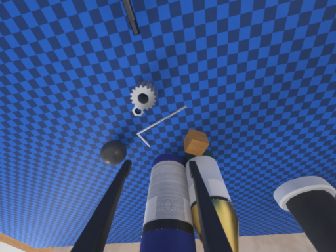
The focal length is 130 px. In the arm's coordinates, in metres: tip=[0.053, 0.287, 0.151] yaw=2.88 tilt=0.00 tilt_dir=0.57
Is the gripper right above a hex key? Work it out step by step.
Hex key: pixel (157, 122)
Going straight down, the gripper lands at: (162, 133)
Error right in the picture ~ -0.006 m
Error up in the picture ~ 0.021 m
Picture right, in the arm's axes = (cos(yaw), sin(yaw)) = (cos(2.88), sin(2.88)) = (-0.966, 0.259)
Picture up, in the arm's axes = (-sin(yaw), cos(yaw)) = (-0.259, -0.966)
Move = error right * picture right + error up * picture up = -0.006 * (-0.966, 0.259) + 0.021 * (-0.259, -0.966) = (0.000, -0.022) m
New position = tip + move = (0.053, 0.287) + (0.000, -0.022) = (0.053, 0.265) m
Distance to move = sqrt(0.000**2 + (-0.022)**2) = 0.022 m
Lined up (within 0.02 m)? 0.022 >= 0.02, so no
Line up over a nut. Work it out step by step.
Nut: pixel (137, 112)
Going straight down, the gripper lands at: (162, 133)
Error right in the picture ~ -0.031 m
Error up in the picture ~ 0.035 m
Picture right, in the arm's axes = (cos(yaw), sin(yaw)) = (cos(2.88), sin(2.88)) = (-0.966, 0.259)
Picture up, in the arm's axes = (-sin(yaw), cos(yaw)) = (-0.259, -0.966)
Move = error right * picture right + error up * picture up = -0.031 * (-0.966, 0.259) + 0.035 * (-0.259, -0.966) = (0.021, -0.042) m
New position = tip + move = (0.053, 0.287) + (0.021, -0.042) = (0.074, 0.245) m
Distance to move = sqrt(0.021**2 + (-0.042)**2) = 0.047 m
Lined up before the move (within 0.02 m)? 0.047 >= 0.02, so no
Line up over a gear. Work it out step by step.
Gear: pixel (143, 98)
Going straight down, the gripper lands at: (162, 133)
Error right in the picture ~ -0.020 m
Error up in the picture ~ 0.056 m
Picture right, in the arm's axes = (cos(yaw), sin(yaw)) = (cos(2.88), sin(2.88)) = (-0.966, 0.259)
Picture up, in the arm's axes = (-sin(yaw), cos(yaw)) = (-0.259, -0.966)
Move = error right * picture right + error up * picture up = -0.020 * (-0.966, 0.259) + 0.056 * (-0.259, -0.966) = (0.005, -0.059) m
New position = tip + move = (0.053, 0.287) + (0.005, -0.059) = (0.058, 0.228) m
Distance to move = sqrt(0.005**2 + (-0.059)**2) = 0.059 m
Lined up before the move (within 0.02 m)? 0.059 >= 0.02, so no
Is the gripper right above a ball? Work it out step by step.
Ball: pixel (113, 152)
Going straight down, the gripper lands at: (162, 133)
Error right in the picture ~ -0.063 m
Error up in the picture ~ -0.010 m
Picture right, in the arm's axes = (cos(yaw), sin(yaw)) = (cos(2.88), sin(2.88)) = (-0.966, 0.259)
Picture up, in the arm's axes = (-sin(yaw), cos(yaw)) = (-0.259, -0.966)
Move = error right * picture right + error up * picture up = -0.063 * (-0.966, 0.259) + (-0.010) * (-0.259, -0.966) = (0.063, -0.007) m
New position = tip + move = (0.053, 0.287) + (0.063, -0.007) = (0.116, 0.280) m
Distance to move = sqrt(0.063**2 + (-0.007)**2) = 0.063 m
Lined up (within 0.02 m)? 0.063 >= 0.02, so no
